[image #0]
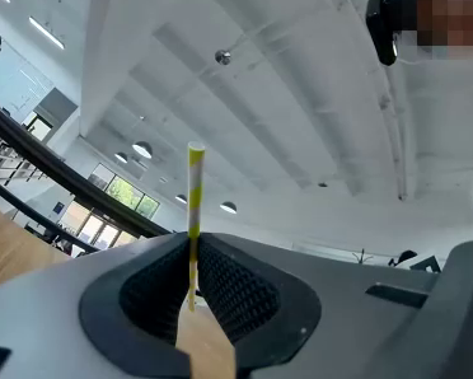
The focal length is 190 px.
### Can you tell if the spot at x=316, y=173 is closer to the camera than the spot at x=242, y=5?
no

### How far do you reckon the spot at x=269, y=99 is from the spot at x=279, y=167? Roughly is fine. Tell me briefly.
Around 2.2 metres.

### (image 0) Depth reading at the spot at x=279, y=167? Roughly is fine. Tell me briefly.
Looks like 5.2 metres.

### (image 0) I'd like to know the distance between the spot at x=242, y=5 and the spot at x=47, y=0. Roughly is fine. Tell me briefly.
Straight line: 4.1 metres.

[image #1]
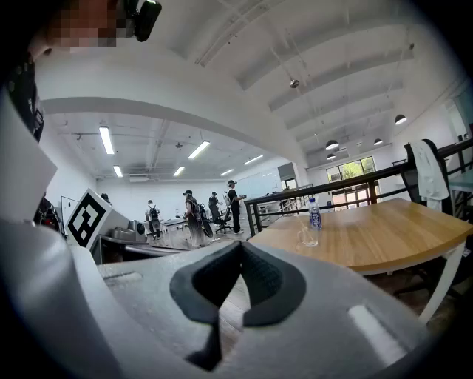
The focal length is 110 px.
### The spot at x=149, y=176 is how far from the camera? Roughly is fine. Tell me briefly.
I'd estimate 4.9 metres.

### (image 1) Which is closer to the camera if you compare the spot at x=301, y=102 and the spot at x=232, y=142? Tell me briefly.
Should be the spot at x=301, y=102.

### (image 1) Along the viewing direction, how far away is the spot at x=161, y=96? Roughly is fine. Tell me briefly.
Estimated at 1.0 metres.

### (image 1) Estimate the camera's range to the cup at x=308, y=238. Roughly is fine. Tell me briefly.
0.5 metres, roughly.

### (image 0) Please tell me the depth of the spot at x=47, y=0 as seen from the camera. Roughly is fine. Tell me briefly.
I'd estimate 1.4 metres.

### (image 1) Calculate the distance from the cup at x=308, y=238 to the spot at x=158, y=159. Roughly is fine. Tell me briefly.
About 6.0 metres, straight-line.

